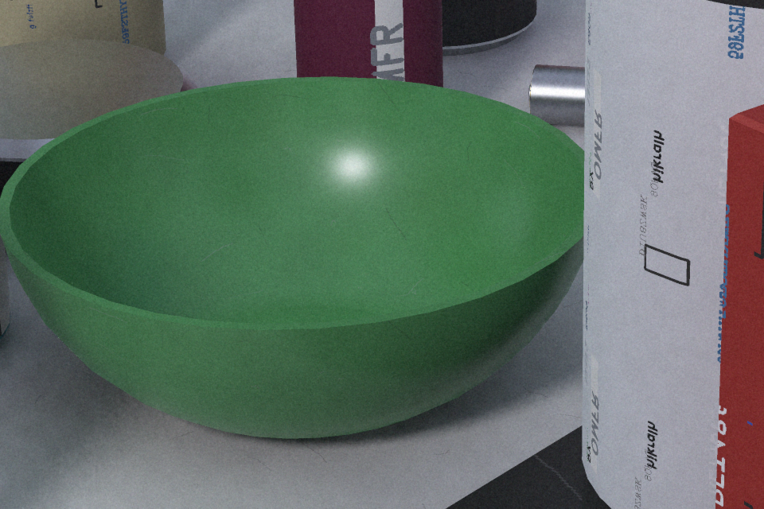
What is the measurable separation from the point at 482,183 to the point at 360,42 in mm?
87

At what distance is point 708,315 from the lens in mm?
479

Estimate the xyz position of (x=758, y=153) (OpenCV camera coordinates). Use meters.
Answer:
(0.050, -0.014, 0.342)

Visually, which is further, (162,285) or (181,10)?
(181,10)

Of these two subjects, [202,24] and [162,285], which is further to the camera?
[202,24]

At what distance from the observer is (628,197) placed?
0.48 metres

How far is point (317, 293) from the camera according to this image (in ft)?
2.26

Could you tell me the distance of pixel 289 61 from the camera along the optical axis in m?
0.85

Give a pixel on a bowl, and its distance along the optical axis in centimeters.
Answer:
(299, 248), 69.8 centimeters

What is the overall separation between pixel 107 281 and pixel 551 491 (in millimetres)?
139

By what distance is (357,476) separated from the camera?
611mm

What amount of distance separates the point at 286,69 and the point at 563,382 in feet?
0.76

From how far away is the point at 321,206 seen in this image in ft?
2.30

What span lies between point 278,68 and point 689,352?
0.38 metres

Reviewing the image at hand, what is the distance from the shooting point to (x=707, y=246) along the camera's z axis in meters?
0.47

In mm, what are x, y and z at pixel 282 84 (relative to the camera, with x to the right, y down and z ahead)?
(-27, -47, 701)

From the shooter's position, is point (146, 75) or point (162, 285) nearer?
point (162, 285)

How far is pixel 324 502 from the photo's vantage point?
601 mm
